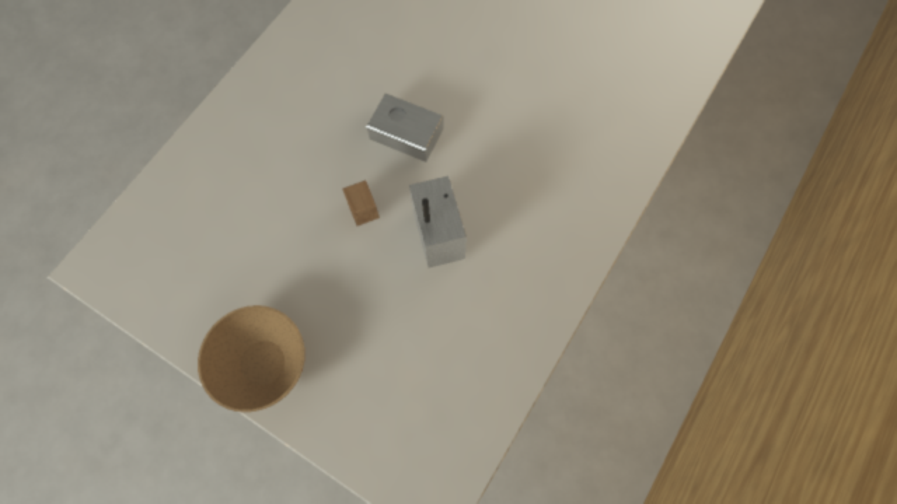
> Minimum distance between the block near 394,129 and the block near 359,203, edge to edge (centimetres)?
6.5 cm
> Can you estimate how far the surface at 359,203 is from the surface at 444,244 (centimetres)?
11.4 cm
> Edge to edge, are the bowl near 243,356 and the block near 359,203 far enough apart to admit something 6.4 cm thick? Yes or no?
Yes
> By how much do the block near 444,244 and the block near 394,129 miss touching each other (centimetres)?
5.9 cm
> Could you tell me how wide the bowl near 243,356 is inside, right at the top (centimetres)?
10.3 cm
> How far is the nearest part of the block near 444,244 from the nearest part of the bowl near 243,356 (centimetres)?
15.2 cm
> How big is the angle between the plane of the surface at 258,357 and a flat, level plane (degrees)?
0 deg
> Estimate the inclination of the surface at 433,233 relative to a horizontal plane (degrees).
0 deg
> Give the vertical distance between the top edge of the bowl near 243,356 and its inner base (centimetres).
3.9 cm
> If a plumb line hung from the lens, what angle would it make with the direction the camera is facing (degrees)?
19 deg
